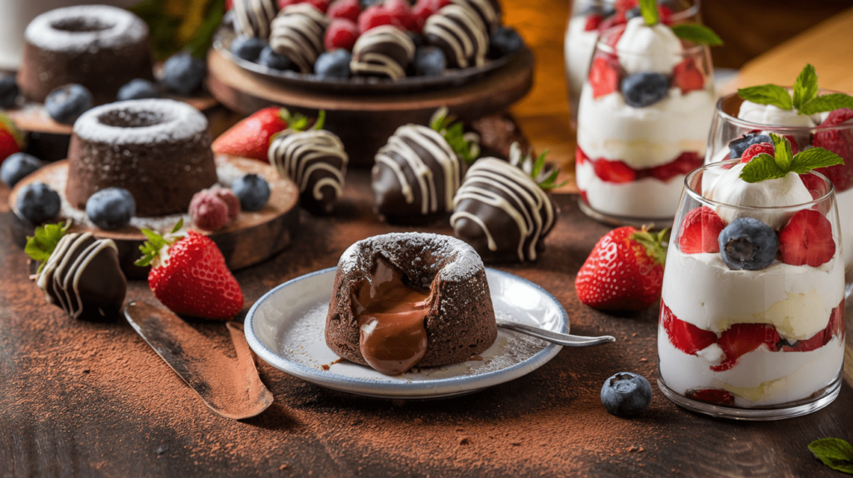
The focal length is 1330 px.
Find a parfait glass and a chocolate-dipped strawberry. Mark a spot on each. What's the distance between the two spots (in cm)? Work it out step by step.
Parfait glass: at (750, 313), depth ~ 55.8 cm
Chocolate-dipped strawberry: at (506, 207), depth ~ 73.7 cm
Gap in the image plane ~ 10.3 cm
Depth gap = 73.7 - 55.8 = 17.9 cm
Total distance = sqrt(gap in the image plane**2 + depth gap**2) = sqrt(10.3**2 + 17.9**2) = 20.7 cm
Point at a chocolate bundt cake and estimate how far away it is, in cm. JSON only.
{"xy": [411, 302], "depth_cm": 62.1}
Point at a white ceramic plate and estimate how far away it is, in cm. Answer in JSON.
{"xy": [319, 365], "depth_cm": 61.8}
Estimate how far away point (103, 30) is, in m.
0.953
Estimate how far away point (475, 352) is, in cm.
62.3
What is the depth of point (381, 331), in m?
0.601
